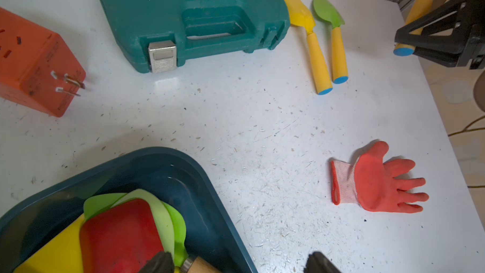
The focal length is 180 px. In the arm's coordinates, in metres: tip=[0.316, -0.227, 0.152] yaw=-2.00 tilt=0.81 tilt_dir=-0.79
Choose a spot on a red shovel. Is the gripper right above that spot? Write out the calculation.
Red shovel: at (120, 244)
Spot straight below the gripper: (200, 233)
Gap right in the picture ≈ -0.077 m
Gap up in the picture ≈ -0.002 m
Picture right, in the arm's axes = (cos(yaw), sin(yaw)) = (cos(-2.00), sin(-2.00)) = (-0.416, -0.909)
Picture up, in the arm's axes = (-sin(yaw), cos(yaw)) = (0.909, -0.416)
Move = gap right × picture right + gap up × picture up = -0.077 × (-0.416, -0.909) + (-0.002) × (0.909, -0.416) = (0.030, 0.071) m
New position = tip + move = (0.316, -0.227) + (0.030, 0.071) = (0.346, -0.156) m
Distance to move = √(0.030² + 0.071²) = 0.077 m
Lined up (within 0.02 m)? 0.077 ≥ 0.02, so no
